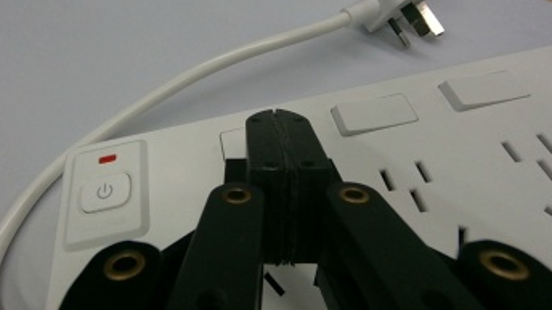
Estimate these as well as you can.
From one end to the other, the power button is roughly 2 centimetres.
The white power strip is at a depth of 12 centimetres.
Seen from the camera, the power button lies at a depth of 12 centimetres.
